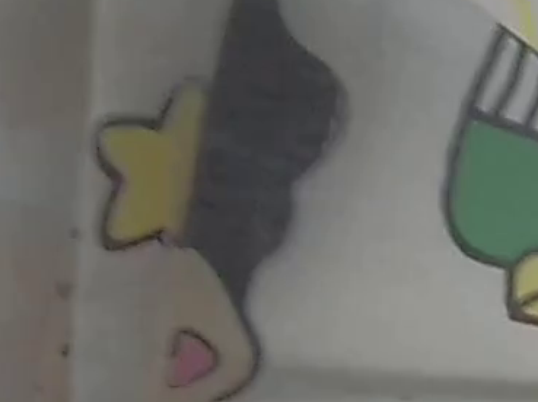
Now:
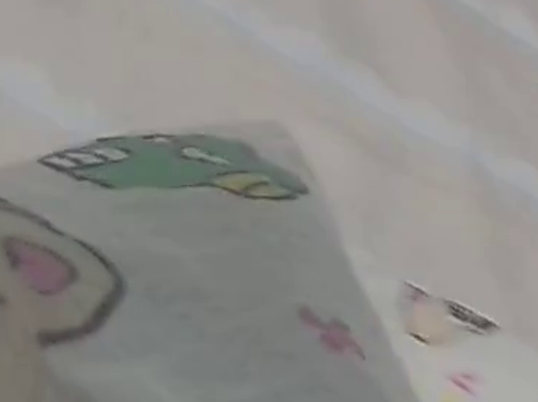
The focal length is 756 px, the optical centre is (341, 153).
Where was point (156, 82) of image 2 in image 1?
out of view
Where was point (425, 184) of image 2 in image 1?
out of view
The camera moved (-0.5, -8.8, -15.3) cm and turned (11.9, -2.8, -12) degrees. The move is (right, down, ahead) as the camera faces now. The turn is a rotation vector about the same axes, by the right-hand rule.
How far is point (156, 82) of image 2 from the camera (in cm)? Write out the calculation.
In image 1: out of view, so can't triangulate
Estimated depth ~ 29.1 cm
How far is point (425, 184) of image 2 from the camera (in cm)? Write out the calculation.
In image 1: out of view, so can't triangulate
Estimated depth ~ 31.7 cm
